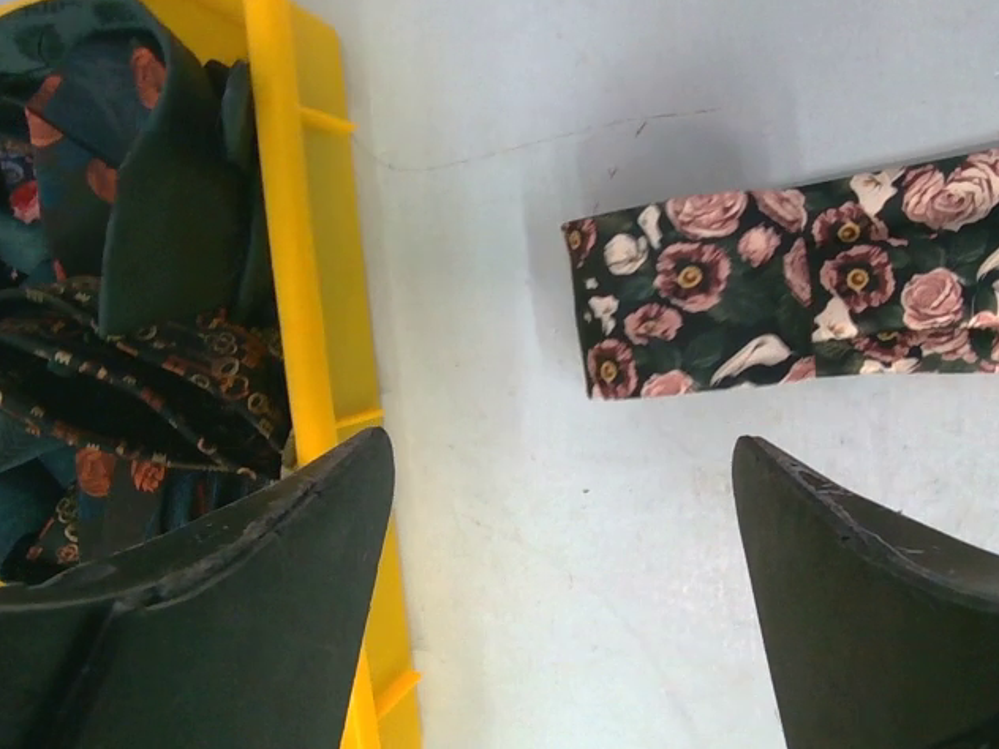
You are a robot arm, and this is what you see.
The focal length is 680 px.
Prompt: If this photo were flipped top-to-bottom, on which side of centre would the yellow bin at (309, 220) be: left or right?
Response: left

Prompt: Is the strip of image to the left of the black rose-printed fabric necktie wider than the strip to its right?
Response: yes

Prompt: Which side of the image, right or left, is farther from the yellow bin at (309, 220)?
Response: right

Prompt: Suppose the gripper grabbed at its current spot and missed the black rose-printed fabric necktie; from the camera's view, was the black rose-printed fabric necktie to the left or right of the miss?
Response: right

